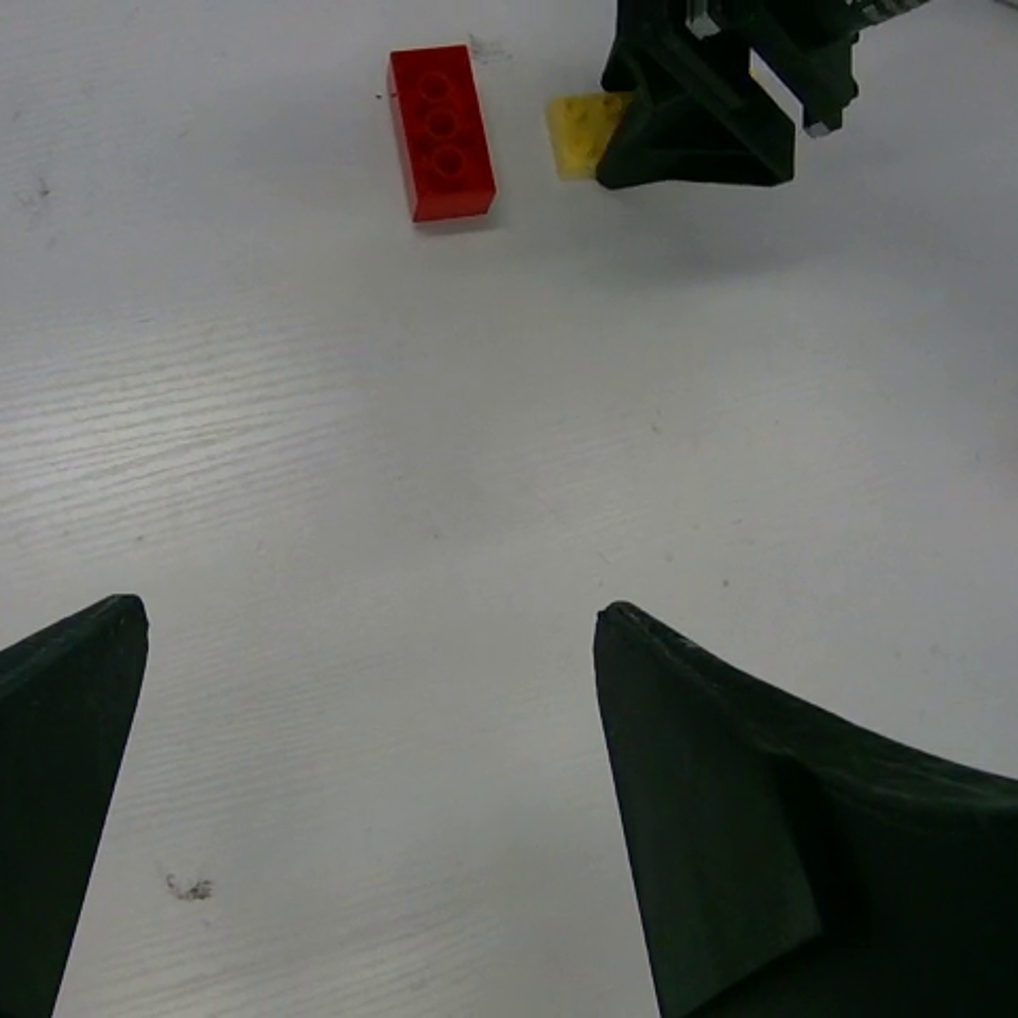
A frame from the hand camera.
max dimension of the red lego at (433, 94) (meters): 0.07
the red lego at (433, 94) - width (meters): 0.03
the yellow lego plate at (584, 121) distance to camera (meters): 0.34
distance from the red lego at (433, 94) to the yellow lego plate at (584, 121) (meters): 0.06
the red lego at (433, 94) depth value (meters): 0.33
